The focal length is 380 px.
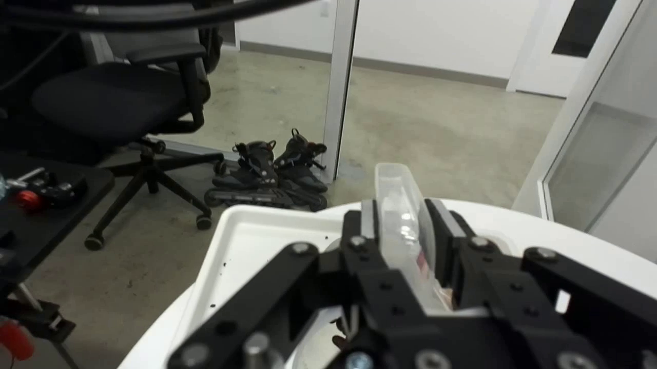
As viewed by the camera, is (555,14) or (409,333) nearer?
(409,333)

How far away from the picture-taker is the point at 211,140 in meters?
2.021

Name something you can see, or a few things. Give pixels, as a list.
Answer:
- clear handle [398,205]

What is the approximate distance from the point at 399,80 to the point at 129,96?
7.563 feet

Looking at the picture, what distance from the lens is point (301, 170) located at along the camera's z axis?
1684mm

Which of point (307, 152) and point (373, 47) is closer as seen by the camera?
point (307, 152)

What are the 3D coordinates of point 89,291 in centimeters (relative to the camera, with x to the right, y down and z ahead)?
(-79.4, 35.7, 125.6)

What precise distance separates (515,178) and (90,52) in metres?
2.138

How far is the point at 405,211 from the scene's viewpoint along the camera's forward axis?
0.159 m

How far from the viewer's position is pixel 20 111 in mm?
1384

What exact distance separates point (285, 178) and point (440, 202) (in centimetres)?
153.5

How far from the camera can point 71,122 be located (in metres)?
1.120

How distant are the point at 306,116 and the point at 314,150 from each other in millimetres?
730

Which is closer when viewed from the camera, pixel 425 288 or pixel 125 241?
pixel 425 288

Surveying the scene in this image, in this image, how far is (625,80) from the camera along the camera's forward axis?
1031 millimetres

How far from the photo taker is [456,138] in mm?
2344

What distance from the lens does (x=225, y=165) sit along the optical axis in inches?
66.50

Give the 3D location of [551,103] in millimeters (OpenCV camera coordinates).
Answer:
(1759, -646, 2967)
